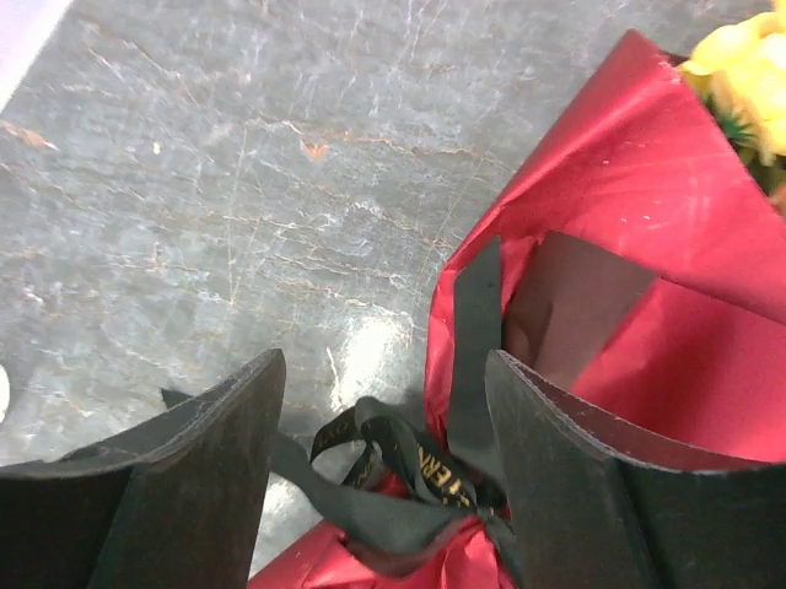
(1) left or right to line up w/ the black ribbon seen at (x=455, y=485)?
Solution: Right.
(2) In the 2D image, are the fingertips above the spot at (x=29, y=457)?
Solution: Yes.
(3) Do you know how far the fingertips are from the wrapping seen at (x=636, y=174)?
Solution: Roughly 16.1 cm.
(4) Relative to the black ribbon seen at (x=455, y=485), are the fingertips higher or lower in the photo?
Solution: Higher.
